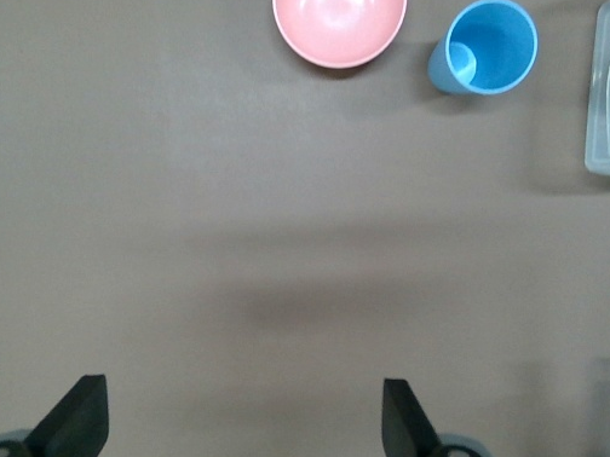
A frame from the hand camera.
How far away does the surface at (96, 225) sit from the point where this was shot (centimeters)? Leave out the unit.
54.6

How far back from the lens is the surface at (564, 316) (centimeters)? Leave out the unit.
58.1

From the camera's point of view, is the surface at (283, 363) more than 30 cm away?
Yes

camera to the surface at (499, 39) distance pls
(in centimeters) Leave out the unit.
47.7

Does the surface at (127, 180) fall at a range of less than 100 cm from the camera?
Yes

